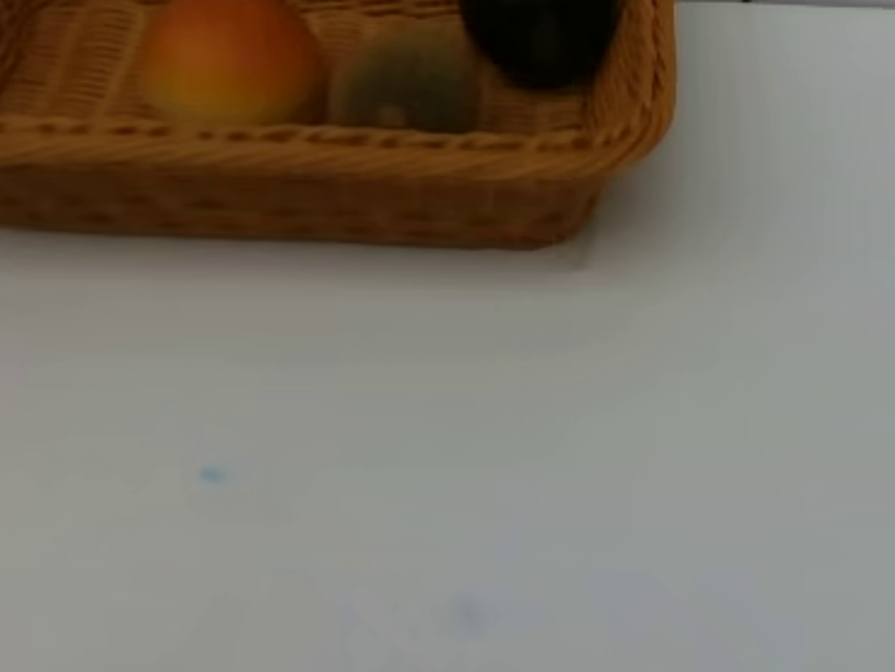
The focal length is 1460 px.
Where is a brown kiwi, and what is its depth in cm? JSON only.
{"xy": [409, 76], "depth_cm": 48.2}
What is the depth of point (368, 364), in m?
0.473
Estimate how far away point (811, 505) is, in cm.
43.8
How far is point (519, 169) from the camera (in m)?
0.440
